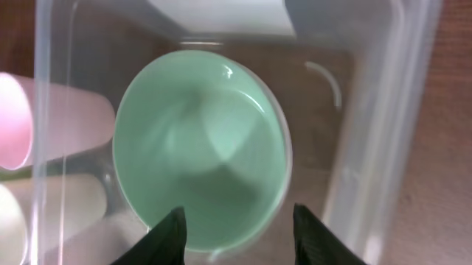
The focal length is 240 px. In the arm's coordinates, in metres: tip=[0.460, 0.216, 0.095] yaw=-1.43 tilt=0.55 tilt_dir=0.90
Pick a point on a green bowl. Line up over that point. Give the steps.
Green bowl: at (200, 148)
Where the gripper would land: (273, 181)
Offset right in the image ≈ -0.060 m
Offset up in the image ≈ 0.019 m
Image right, in the arm's axes = (cos(yaw), sin(yaw)) = (cos(-1.43), sin(-1.43)) = (0.140, -0.990)
Image up, in the arm's axes = (-sin(yaw), cos(yaw)) = (0.990, 0.140)
Move = offset right · image right + offset up · image up = -0.060 · (0.140, -0.990) + 0.019 · (0.990, 0.140) = (0.010, 0.062) m
Target = tip + move = (0.460, 0.216) + (0.010, 0.062) = (0.470, 0.278) m
Length of the move = √(0.010² + 0.062²) = 0.063 m
Lined up before moving (within 0.02 m)? 0.063 ≥ 0.02, so no
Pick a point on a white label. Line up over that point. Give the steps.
White label: at (222, 15)
Where the gripper would land: (273, 181)
Offset right in the image ≈ -0.024 m
Offset up in the image ≈ 0.099 m
Image right, in the arm's axes = (cos(yaw), sin(yaw)) = (cos(-1.43), sin(-1.43)) = (0.140, -0.990)
Image up, in the arm's axes = (-sin(yaw), cos(yaw)) = (0.990, 0.140)
Move = offset right · image right + offset up · image up = -0.024 · (0.140, -0.990) + 0.099 · (0.990, 0.140) = (0.095, 0.038) m
Target = tip + move = (0.460, 0.216) + (0.095, 0.038) = (0.555, 0.254) m
Length of the move = √(0.095² + 0.038²) = 0.102 m
Lined up before moving (within 0.02 m)? 0.102 ≥ 0.02, so no
